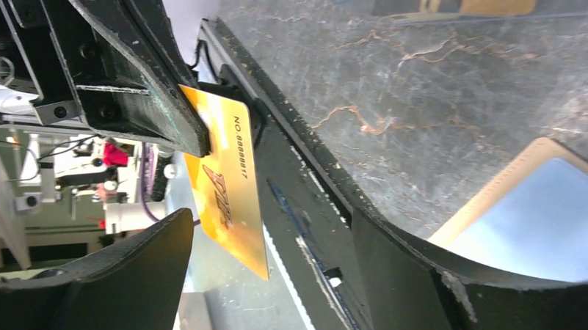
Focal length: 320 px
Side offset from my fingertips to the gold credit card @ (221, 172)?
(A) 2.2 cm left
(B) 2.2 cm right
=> A
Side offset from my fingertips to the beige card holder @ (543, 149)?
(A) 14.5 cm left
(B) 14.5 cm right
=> B
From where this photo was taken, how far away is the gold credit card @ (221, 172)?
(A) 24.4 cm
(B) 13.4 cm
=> B
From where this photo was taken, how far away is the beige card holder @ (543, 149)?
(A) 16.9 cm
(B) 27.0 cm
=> A
